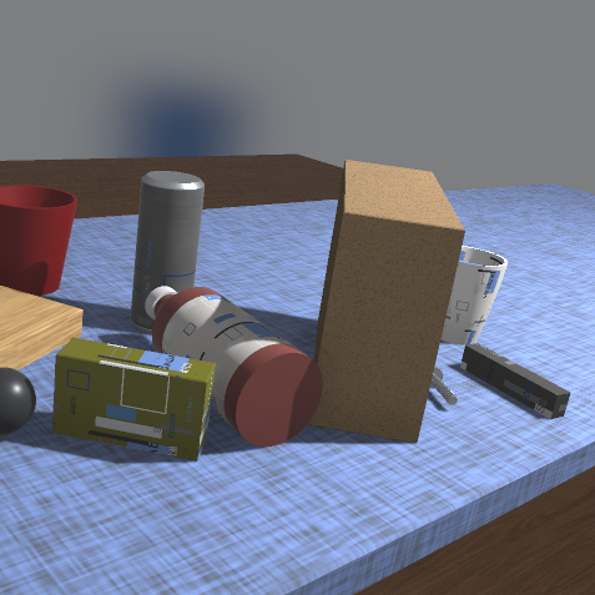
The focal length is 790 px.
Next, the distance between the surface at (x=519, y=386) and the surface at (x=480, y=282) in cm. ~11.3 cm
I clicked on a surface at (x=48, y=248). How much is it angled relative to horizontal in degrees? ~81°
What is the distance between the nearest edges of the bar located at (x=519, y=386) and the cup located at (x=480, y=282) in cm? ~4.1 cm
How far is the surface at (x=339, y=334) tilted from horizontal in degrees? ~90°
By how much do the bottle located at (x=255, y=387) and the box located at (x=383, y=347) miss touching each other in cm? ~0.5 cm
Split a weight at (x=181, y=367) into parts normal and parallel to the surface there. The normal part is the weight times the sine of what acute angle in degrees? ~90°
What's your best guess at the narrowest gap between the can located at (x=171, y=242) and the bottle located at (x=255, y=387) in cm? ~0.5 cm
